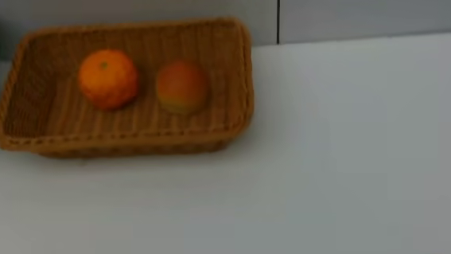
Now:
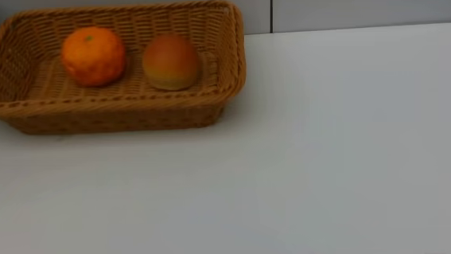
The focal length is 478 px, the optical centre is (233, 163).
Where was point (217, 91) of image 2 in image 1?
[227, 126]
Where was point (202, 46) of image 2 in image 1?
[211, 62]
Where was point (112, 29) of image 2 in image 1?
[125, 50]
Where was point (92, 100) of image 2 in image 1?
[112, 137]
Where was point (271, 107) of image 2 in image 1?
[278, 129]
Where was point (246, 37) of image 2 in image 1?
[254, 49]
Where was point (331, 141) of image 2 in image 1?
[334, 166]
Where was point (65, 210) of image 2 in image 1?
[91, 237]
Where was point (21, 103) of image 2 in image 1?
[47, 140]
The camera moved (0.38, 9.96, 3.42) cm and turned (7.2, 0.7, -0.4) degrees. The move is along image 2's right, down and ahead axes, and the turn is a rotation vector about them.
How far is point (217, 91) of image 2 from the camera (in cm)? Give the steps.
Match in image 1: (227, 126)
Lens distortion: small
Corrected for the turn = (227, 126) rotated by (-7.2, -0.7, 0.4) degrees = (221, 186)
Disparity in y = 186 - 91 = 95 px
Pixels from centre = 186 - 163 = 23 px
Depth = (focal length * move down - pixels from centre * move ahead) / disparity = (478 * 9.96 - 23 * 3.42) / 95 = (4760.88 - 78.66) / 95 = 4682.22 / 95 = 49.3 cm
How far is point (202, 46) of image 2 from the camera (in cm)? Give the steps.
Match in image 1: (211, 62)
Lens distortion: small
Corrected for the turn = (211, 62) rotated by (-7.2, -0.7, 0.4) degrees = (206, 123)
Disparity in y = 123 - 46 = 77 px
Pixels from centre = 123 - 163 = -40 px
Depth = (focal length * move down - pixels from centre * move ahead) / disparity = (478 * 9.96 - (-40) * 3.42) / 77 = (4760.88 - (-136.8)) / 77 = 4897.68 / 77 = 63.6 cm
